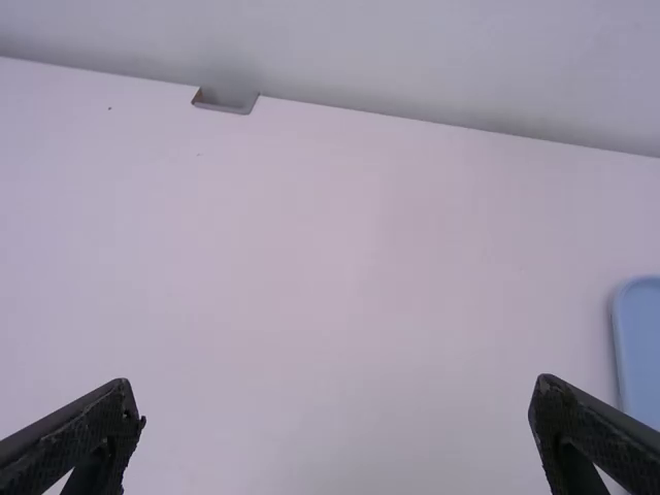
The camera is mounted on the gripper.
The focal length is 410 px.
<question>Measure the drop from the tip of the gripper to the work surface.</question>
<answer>0.178 m</answer>
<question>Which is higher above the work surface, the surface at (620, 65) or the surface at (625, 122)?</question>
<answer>the surface at (620, 65)</answer>
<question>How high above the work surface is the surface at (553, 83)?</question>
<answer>0.043 m</answer>
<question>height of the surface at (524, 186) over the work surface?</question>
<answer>0.000 m</answer>
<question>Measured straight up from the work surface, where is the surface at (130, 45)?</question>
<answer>0.018 m</answer>
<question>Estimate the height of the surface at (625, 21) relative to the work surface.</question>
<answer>0.102 m</answer>
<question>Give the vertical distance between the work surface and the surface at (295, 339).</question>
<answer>0.000 m</answer>
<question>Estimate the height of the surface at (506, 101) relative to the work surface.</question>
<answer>0.017 m</answer>
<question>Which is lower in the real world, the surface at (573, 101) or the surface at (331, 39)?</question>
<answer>the surface at (573, 101)</answer>
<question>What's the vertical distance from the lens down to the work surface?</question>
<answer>0.277 m</answer>
